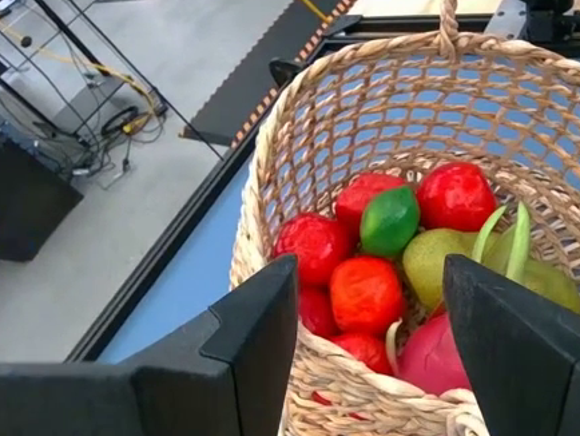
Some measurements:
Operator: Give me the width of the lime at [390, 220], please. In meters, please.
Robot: 0.050 m
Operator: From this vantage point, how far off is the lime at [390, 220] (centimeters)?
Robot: 38.5 cm
